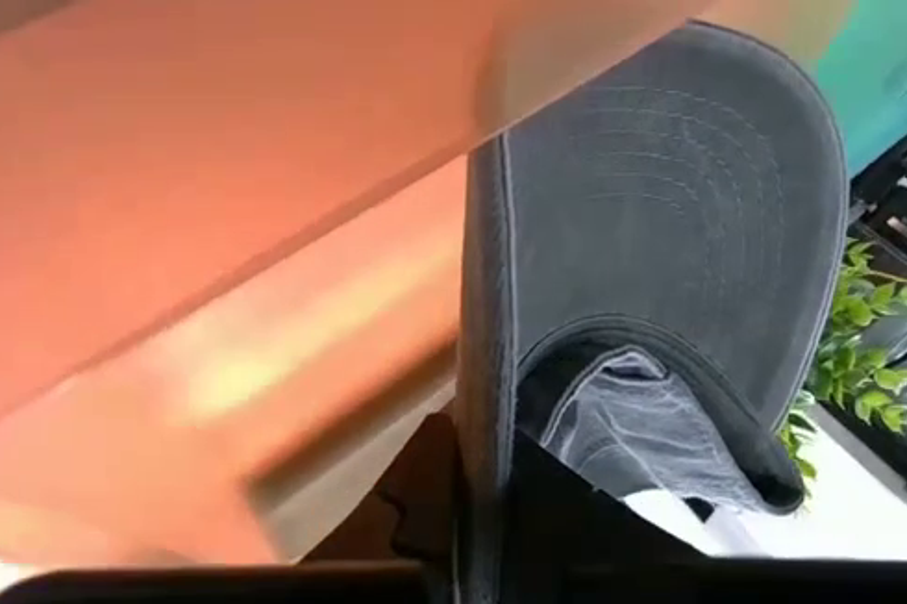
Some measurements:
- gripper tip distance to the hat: 8.3 cm
